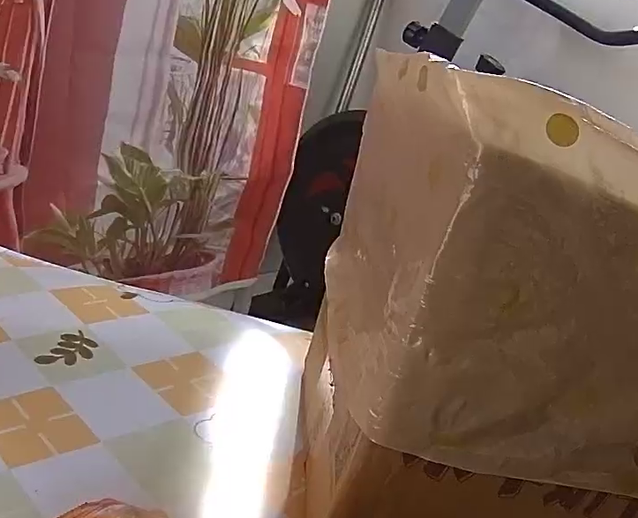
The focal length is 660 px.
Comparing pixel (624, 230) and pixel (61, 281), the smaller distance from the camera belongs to pixel (624, 230).
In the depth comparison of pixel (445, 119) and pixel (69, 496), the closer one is pixel (445, 119).
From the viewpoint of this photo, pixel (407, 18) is 60.7 inches away.
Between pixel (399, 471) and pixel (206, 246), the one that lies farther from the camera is pixel (206, 246).
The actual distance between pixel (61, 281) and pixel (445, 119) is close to 13.6 inches.
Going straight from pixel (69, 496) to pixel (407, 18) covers 58.4 inches.
